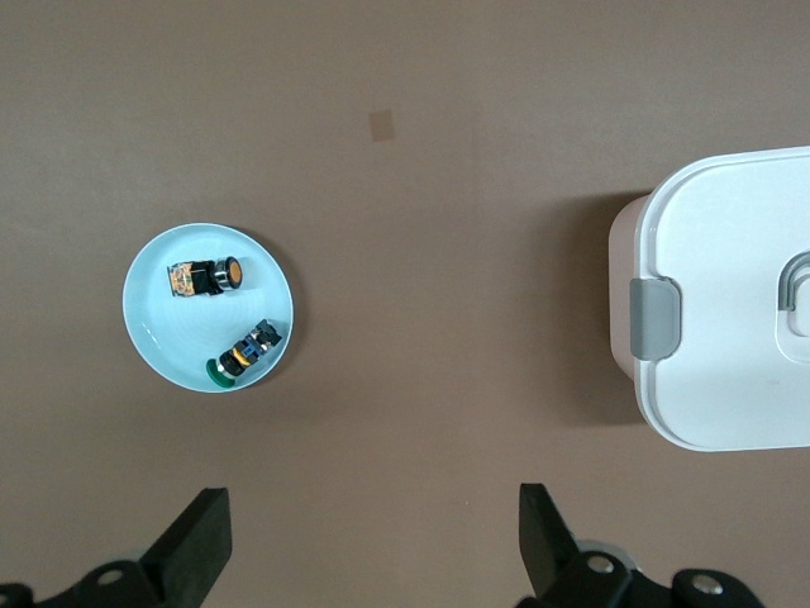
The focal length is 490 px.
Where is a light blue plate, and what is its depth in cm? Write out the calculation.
Position in the image: (175, 332)
Edges: (123, 307), (292, 307)
Size in pixels = 292 - 123 = 169 px
Actual size ≈ 18.4 cm
Distance from the camera = focal length * actual size / size in pixels = 490 * 18.4 / 169 = 53.3 cm
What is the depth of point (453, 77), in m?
0.495
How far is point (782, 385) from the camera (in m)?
0.382
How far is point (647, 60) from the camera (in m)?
0.488
